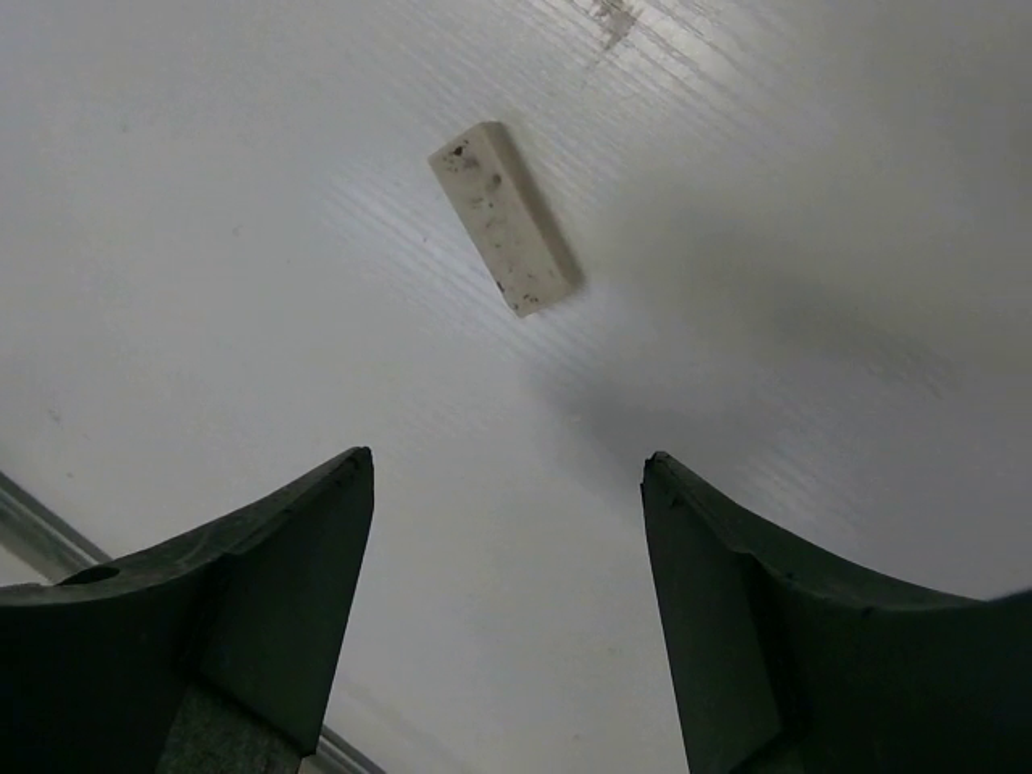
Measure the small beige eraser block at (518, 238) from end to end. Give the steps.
True span: about 5.4 cm
Edges: (461, 133), (553, 303)
Span in the image = sqrt((553 - 461)^2 + (303 - 133)^2) = 193 px
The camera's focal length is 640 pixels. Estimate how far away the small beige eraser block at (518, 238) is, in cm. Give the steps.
Depth = focal length * true span / span in the image = 640 * 5.4 / 193 = 17.9 cm
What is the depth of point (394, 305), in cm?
21.9
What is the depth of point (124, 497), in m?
0.34
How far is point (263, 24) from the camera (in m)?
0.19
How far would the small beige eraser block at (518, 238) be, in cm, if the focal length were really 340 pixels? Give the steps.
Depth = focal length * true span / span in the image = 340 * 5.4 / 193 = 9.5 cm
